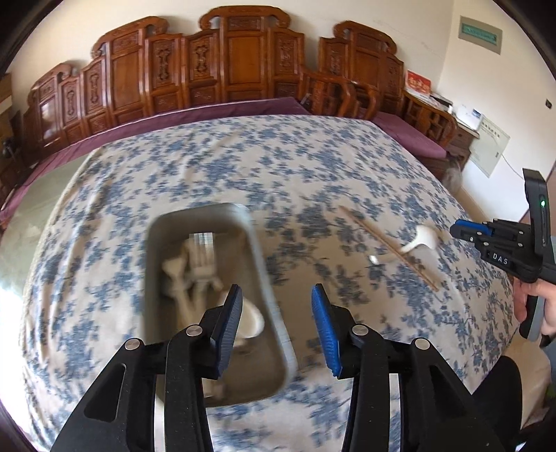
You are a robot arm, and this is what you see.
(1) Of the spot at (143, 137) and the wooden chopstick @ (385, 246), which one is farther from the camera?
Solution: The spot at (143, 137).
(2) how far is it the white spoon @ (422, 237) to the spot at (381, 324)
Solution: Roughly 0.164 meters.
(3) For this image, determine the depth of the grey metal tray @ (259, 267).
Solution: Roughly 0.211 meters.
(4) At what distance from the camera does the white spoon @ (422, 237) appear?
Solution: Roughly 0.284 meters.
